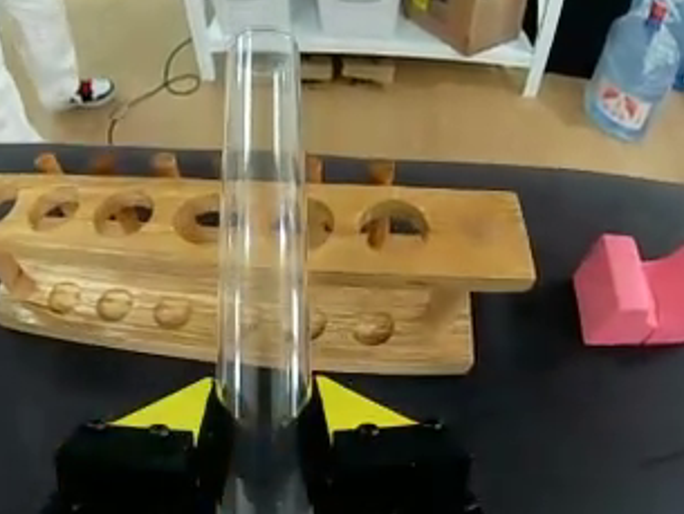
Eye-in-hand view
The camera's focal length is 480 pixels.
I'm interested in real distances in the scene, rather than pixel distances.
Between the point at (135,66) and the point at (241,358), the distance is 185.5cm.
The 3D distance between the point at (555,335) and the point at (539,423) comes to 4.7cm.
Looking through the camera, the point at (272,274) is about 10.6cm away.
